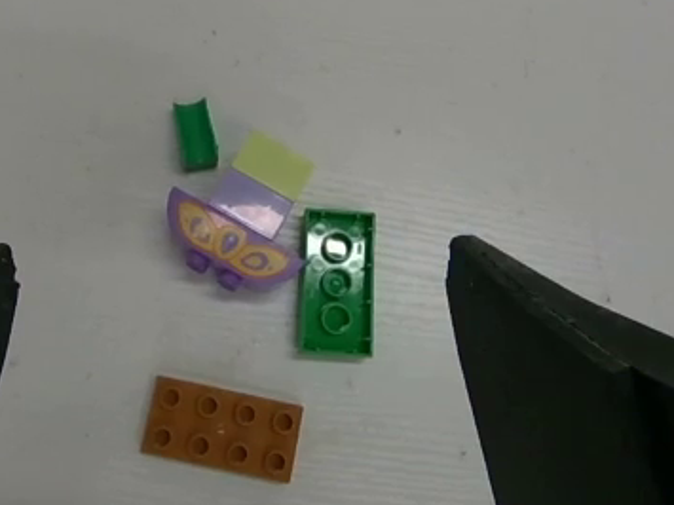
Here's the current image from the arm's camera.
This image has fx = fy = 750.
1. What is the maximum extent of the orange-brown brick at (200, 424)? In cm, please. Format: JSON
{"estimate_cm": 6.3}
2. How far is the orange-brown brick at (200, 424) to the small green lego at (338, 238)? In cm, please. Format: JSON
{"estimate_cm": 10.1}
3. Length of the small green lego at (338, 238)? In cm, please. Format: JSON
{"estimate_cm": 6.3}
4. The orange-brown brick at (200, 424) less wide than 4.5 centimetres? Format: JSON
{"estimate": true}
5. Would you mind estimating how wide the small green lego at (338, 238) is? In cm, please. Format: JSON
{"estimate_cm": 3.3}
